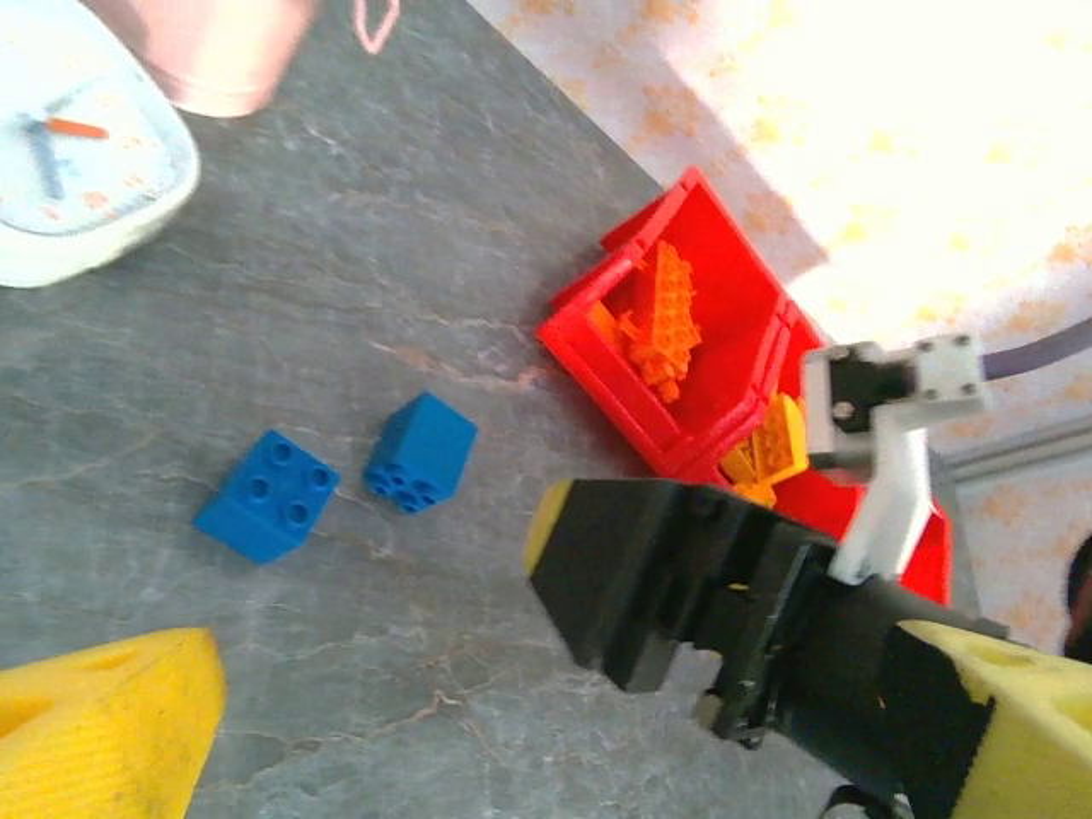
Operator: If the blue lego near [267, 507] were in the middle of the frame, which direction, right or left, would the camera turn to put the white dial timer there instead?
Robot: left
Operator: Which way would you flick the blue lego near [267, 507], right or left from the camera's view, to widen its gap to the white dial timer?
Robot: right
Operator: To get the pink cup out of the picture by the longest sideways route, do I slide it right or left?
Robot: right
